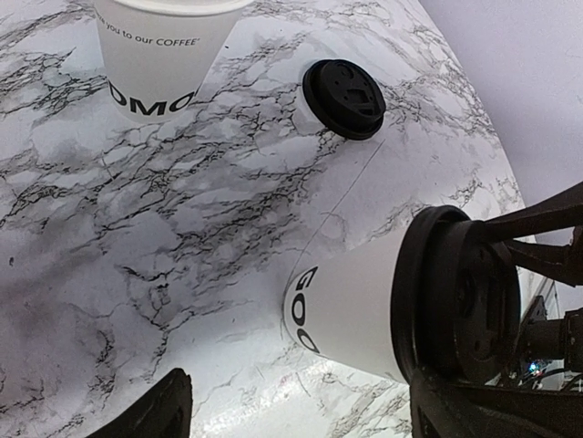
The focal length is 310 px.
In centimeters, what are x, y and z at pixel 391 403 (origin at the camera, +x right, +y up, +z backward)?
(8.0, -15.1, -22.4)

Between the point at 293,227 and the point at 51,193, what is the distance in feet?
0.548

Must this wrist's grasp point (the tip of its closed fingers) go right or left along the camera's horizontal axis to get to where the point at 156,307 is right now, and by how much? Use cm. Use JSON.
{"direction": "left", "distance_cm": 8.4}

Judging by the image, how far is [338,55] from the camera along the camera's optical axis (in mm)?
297

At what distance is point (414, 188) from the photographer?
0.972ft

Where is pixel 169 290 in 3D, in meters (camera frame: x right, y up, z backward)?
(-0.076, -0.039, -0.171)

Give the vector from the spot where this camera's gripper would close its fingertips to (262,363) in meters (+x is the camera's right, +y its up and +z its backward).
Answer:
(-0.023, -0.037, -0.093)

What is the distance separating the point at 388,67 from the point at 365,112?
0.124 meters

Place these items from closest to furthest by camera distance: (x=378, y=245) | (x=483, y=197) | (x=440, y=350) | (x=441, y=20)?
(x=440, y=350)
(x=378, y=245)
(x=483, y=197)
(x=441, y=20)

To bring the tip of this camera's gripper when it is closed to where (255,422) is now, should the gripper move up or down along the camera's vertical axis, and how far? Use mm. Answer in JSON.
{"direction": "down", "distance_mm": 76}

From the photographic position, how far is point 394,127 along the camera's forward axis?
306 millimetres

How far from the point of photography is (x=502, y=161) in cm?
44.1

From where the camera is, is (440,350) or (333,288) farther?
(333,288)

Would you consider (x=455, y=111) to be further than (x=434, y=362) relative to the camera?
Yes

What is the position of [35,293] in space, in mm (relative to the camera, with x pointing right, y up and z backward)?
(-151, -40, -131)

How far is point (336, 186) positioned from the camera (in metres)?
0.248

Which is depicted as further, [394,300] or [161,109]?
[161,109]

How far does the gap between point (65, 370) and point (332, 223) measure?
21.3cm

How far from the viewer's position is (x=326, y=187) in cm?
24.3

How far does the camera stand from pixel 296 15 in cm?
28.5

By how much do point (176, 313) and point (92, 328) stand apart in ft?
0.173

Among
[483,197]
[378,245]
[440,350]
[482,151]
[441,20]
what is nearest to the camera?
[440,350]

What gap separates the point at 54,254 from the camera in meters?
0.142

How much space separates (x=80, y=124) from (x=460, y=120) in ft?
1.499

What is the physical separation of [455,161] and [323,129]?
0.664ft

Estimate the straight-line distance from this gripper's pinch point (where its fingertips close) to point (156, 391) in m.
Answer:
0.046

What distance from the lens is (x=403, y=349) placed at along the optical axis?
0.100m
